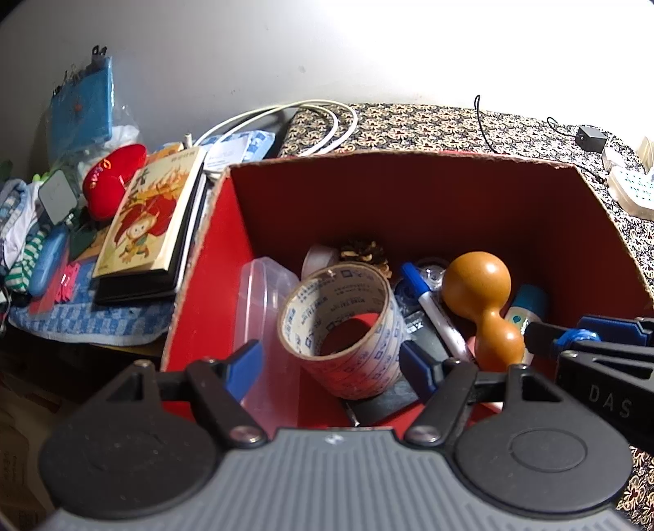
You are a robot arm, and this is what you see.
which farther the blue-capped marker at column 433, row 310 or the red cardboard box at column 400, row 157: blue-capped marker
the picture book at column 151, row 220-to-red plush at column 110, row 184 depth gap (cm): 5.5
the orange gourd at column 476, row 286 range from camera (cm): 20.9
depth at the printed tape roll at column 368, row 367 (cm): 17.8
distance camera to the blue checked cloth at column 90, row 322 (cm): 30.2
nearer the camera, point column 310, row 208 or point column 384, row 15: point column 310, row 208
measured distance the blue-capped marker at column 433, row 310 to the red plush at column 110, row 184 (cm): 50.9
